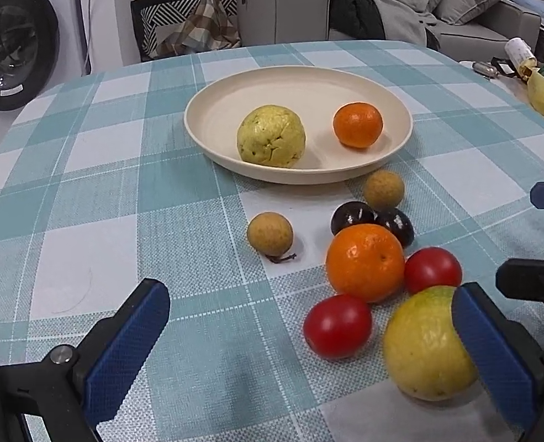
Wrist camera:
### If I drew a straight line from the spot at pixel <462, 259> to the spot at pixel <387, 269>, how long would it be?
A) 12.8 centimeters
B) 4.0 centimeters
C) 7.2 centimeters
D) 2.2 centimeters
C)

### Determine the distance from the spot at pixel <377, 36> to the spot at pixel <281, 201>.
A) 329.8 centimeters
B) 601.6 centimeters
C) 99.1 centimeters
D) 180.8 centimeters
C)

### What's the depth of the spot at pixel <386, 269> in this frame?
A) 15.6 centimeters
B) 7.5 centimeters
A)

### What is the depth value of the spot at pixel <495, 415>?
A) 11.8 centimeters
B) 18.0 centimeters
A)

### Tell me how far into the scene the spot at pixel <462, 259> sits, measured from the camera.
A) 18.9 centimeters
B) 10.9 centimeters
A)

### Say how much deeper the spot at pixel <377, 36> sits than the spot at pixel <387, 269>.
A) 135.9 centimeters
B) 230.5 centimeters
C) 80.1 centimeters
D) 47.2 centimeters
C)

